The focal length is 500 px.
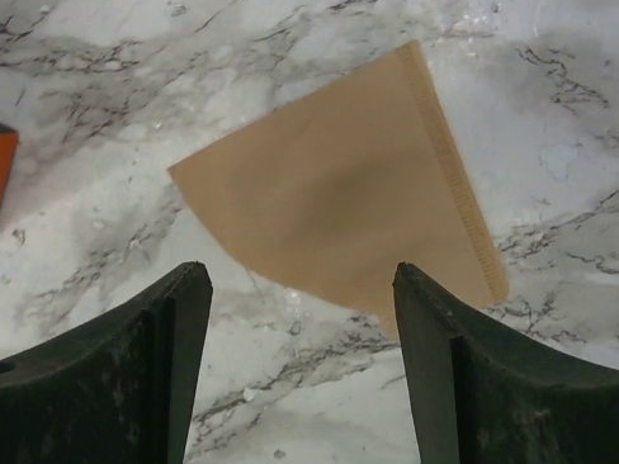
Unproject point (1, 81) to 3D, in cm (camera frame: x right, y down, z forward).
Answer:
(-13.4, -6.6, 21.5)

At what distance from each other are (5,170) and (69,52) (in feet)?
0.20

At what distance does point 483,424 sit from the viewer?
6.7 centimetres

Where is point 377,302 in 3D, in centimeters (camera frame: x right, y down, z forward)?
(3.1, 3.2, 22.6)

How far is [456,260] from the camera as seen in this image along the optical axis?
216 millimetres

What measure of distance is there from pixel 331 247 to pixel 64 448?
0.527ft

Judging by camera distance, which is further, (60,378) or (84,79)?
(84,79)

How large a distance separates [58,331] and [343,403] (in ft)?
0.47

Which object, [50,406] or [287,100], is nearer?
[50,406]

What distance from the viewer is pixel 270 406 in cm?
24.9

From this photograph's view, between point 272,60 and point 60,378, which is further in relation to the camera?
point 272,60

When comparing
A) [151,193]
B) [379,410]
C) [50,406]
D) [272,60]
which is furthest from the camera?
[379,410]

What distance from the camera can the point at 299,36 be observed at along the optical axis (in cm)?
19.6

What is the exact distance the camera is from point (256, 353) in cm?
24.1

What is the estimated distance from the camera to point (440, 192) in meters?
0.21

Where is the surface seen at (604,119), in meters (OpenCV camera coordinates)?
(0.117, -0.045, 0.192)

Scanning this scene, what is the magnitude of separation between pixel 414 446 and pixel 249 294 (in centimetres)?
11.2

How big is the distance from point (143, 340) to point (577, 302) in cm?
19.3

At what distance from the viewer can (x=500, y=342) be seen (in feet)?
0.28

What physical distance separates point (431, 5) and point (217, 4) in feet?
0.28

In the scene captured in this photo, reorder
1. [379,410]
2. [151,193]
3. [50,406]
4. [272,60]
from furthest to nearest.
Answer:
[379,410]
[151,193]
[272,60]
[50,406]

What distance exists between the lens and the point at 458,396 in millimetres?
79

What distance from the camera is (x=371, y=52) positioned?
19.4 cm
